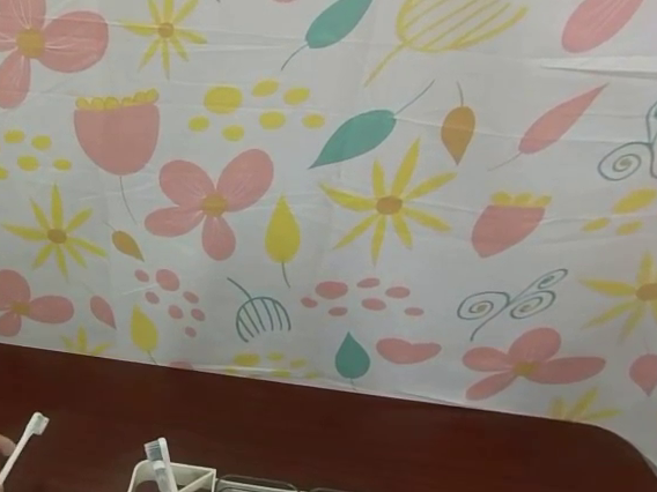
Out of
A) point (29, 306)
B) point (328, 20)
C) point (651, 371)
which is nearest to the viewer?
point (328, 20)

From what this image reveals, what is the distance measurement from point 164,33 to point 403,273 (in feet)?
1.188

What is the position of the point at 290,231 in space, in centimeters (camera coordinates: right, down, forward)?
(-4.0, -1.8, 62.0)

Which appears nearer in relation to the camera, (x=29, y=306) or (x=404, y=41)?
(x=404, y=41)

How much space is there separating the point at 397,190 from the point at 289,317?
0.712ft

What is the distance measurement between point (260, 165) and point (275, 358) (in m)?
0.305

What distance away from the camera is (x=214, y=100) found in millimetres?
526

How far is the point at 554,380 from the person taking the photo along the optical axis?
0.769 meters

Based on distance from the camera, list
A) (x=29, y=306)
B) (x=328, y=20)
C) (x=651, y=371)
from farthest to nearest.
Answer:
1. (x=651, y=371)
2. (x=29, y=306)
3. (x=328, y=20)

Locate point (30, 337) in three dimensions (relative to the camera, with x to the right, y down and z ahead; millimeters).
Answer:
(-413, 144, 699)

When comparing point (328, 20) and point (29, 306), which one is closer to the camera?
point (328, 20)

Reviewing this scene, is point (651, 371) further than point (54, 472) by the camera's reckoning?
Yes

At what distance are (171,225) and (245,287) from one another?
0.416 ft

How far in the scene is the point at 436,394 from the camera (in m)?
0.776

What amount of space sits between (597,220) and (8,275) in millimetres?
637

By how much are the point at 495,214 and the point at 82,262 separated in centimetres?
43.9

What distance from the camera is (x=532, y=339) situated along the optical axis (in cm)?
72.1

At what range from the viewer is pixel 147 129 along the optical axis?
52.7 cm

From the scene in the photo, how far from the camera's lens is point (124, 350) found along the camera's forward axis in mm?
719

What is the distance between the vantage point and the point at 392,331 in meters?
0.697

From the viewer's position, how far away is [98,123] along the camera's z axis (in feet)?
1.689

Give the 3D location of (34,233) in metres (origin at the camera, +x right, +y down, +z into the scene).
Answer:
(-0.339, -0.020, 0.589)

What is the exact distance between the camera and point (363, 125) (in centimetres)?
54.3
